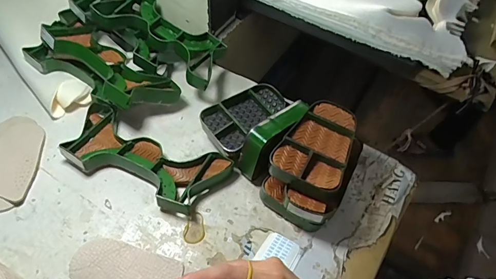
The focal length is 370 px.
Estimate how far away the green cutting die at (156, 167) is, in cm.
60.2
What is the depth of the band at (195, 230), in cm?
55.1
